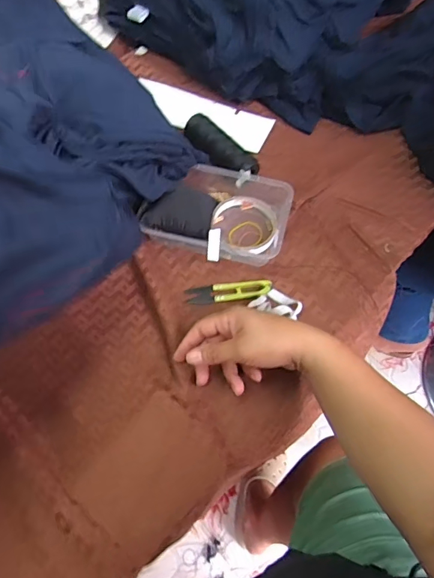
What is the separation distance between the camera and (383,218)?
57.3 cm

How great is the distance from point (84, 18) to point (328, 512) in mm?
806

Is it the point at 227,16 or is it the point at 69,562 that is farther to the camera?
the point at 227,16

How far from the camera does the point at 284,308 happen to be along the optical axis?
1.566 feet

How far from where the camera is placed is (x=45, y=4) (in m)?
0.597

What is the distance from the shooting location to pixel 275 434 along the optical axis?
459 millimetres

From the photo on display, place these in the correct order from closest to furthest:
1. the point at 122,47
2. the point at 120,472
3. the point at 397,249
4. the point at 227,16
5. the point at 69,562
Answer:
1. the point at 69,562
2. the point at 120,472
3. the point at 397,249
4. the point at 227,16
5. the point at 122,47

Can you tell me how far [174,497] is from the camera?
39.4 cm

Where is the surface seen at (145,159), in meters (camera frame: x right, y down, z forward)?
(-0.081, -0.147, 0.504)

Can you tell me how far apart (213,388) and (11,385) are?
0.675 feet

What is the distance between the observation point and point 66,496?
384 mm

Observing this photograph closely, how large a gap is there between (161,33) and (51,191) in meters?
0.453

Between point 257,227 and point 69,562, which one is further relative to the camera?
point 257,227

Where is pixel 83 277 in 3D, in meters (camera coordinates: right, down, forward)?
(-0.119, -0.010, 0.394)

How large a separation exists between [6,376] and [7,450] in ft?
0.268

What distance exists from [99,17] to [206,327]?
0.599 metres

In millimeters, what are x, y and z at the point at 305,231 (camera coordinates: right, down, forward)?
(111, -72, 549)

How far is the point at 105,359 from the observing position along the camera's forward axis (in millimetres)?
466

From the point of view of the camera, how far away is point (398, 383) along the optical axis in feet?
3.746

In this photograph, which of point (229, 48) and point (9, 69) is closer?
point (9, 69)

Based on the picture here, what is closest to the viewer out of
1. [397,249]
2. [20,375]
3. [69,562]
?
[69,562]

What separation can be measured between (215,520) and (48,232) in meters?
0.839

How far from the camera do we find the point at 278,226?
53.7cm
